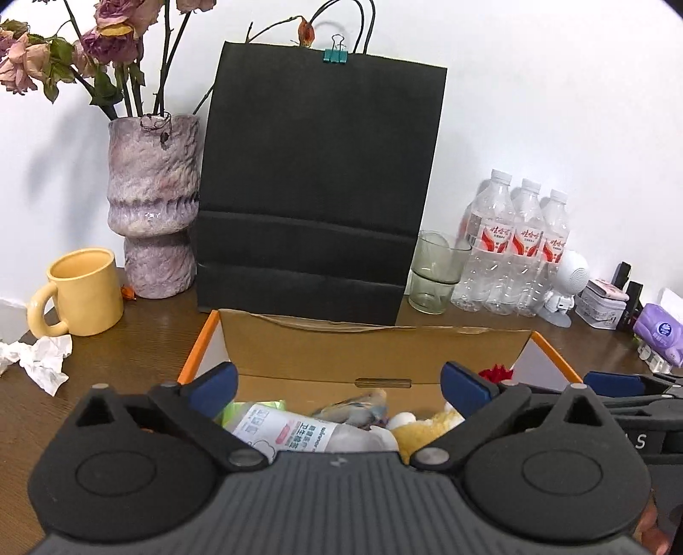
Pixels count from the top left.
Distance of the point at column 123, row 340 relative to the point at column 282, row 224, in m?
The 3D distance between the point at column 282, row 224 and the point at column 123, row 340 comes to 0.232 m.
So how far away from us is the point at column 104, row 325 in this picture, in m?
Seen from the camera, the point at column 104, row 325 lies at a depth of 0.305 m.
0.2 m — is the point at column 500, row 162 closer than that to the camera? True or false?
false
